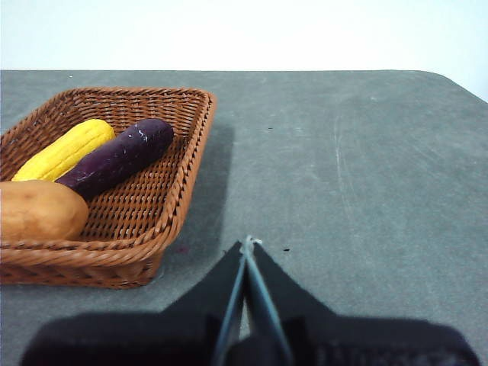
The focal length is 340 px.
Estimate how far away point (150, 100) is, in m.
0.426
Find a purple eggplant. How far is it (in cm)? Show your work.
Pixel: (145, 141)
Edge pixels: (106, 142), (128, 177)
Size in the image = √((128 − 106)² + (177 − 142)²) = 41 px
Actual size ≈ 3.9 cm
Depth = focal length × actual size / size in the image = 340 × 3.9 / 41 = 32.3 cm
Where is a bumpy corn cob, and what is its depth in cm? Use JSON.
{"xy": [62, 155], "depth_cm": 31.9}
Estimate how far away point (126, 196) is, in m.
0.335
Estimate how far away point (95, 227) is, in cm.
29.9
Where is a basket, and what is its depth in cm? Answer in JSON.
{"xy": [136, 219], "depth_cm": 31.0}
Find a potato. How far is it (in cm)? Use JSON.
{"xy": [41, 210], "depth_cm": 23.1}
